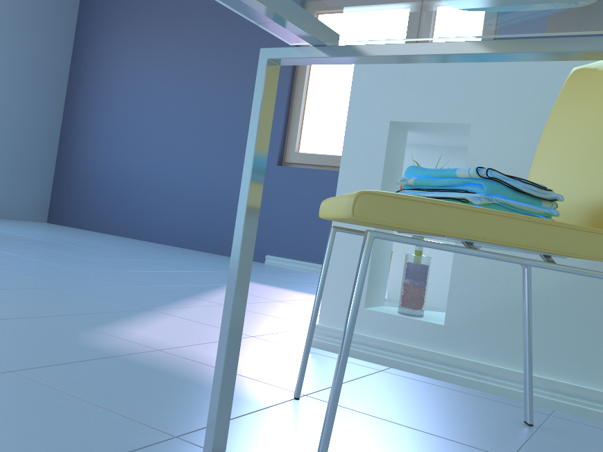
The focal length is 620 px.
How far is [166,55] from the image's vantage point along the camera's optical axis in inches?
202

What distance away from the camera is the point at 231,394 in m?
0.85

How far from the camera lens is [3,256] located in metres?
2.75

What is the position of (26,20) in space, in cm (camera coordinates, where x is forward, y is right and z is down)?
(535, -238, -178)

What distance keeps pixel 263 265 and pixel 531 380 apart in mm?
3188

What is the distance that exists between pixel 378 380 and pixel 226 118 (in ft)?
11.9

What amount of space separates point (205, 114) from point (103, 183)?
122 cm

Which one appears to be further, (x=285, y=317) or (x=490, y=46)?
(x=285, y=317)

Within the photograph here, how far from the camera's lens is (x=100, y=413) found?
939 mm

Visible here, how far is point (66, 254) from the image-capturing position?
3169 mm

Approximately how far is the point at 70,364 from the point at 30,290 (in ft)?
2.85

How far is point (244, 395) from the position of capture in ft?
3.71

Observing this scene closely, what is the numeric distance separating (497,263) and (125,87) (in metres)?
4.58

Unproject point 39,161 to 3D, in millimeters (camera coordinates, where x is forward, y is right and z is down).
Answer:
(5626, -2369, -589)

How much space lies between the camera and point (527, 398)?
1177mm

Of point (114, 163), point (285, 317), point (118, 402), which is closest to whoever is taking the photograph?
point (118, 402)

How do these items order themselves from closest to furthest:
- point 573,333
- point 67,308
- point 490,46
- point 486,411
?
point 490,46 → point 486,411 → point 573,333 → point 67,308

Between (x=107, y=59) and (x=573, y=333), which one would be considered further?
(x=107, y=59)

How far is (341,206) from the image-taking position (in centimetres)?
88

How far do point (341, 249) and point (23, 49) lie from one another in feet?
15.6

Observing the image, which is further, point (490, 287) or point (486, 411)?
point (490, 287)

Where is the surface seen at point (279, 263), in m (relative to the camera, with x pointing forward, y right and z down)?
(4.37, -0.16, 0.27)

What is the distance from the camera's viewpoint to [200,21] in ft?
16.2
